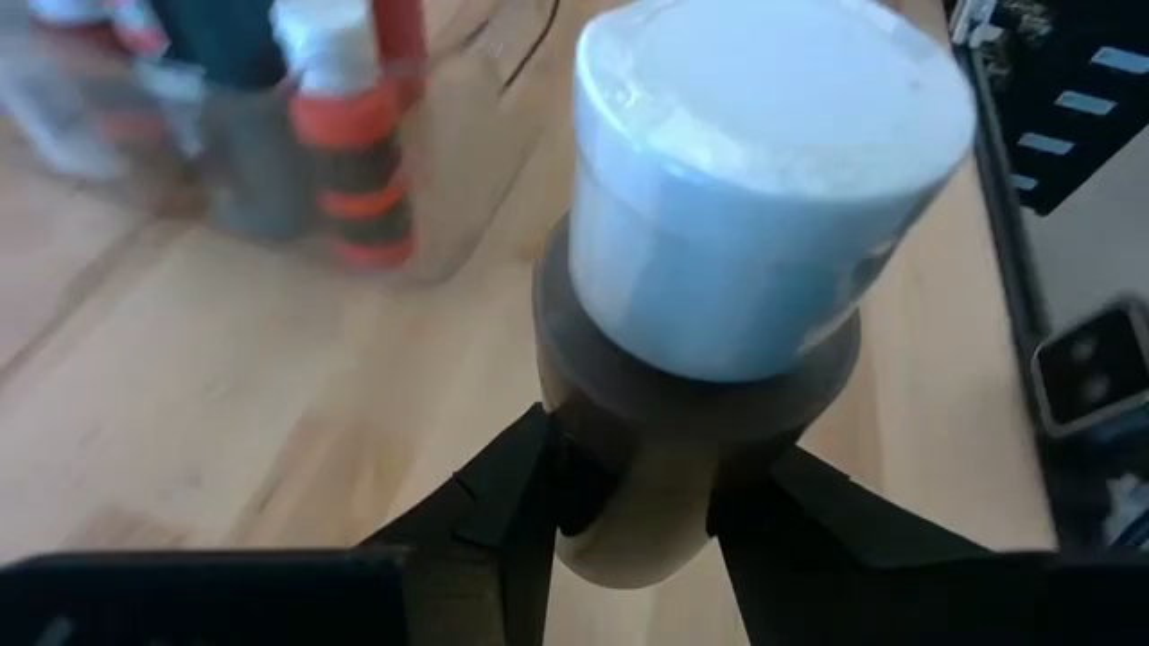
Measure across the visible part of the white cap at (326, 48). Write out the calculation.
Physical span ≈ 2.6 cm
Edge pixels: (282, 48), (376, 48)
Apparent span = 376 − 282 = 94 px
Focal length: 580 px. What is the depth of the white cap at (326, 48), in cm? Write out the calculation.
Distance from the camera = focal length × physical span / apparent span = 580 × 2.6 / 94 = 16.0 cm
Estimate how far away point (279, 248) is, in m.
0.245
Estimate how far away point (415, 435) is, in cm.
20.6
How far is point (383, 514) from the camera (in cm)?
18.9
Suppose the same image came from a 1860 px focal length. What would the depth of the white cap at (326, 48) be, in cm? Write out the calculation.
Distance from the camera = focal length × physical span / apparent span = 1860 × 2.6 / 94 = 51.4 cm
